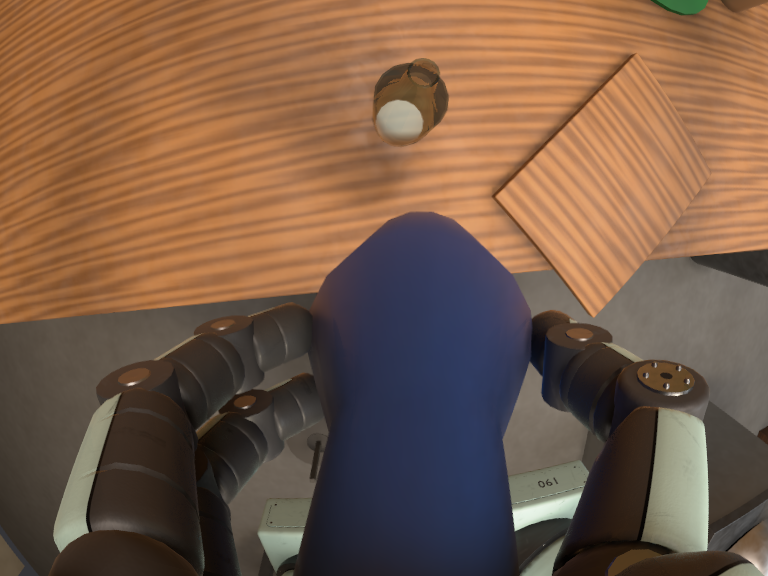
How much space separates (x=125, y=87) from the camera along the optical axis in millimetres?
424

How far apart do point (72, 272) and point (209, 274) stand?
0.857 feet

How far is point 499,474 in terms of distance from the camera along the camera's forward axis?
0.07 meters

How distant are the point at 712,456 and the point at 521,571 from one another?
1193 millimetres

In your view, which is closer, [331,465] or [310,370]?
[331,465]

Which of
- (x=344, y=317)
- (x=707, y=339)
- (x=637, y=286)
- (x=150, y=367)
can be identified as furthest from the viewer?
(x=707, y=339)

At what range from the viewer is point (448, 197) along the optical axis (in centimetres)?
48.8

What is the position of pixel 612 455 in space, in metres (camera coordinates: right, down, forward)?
(0.047, 0.035, 0.066)

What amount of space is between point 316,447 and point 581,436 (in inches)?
47.88

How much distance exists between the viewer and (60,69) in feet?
1.32

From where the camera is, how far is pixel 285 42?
0.43 meters

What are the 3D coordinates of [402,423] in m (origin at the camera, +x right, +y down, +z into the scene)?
(0.003, 0.025, 0.069)

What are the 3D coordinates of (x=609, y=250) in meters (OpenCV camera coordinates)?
(0.325, -0.054, 0.495)

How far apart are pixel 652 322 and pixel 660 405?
1806 mm

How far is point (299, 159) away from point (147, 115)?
23.9 cm

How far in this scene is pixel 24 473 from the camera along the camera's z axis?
1588mm

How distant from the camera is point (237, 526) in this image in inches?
65.24

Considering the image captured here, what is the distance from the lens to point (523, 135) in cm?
47.0

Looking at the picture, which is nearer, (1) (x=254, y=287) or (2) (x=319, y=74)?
(2) (x=319, y=74)

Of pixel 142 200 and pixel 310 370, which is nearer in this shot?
pixel 142 200

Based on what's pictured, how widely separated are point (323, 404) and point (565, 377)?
0.245 ft

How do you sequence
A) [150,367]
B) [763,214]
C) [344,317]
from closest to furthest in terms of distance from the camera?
[150,367] < [344,317] < [763,214]

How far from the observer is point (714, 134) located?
1.541 ft
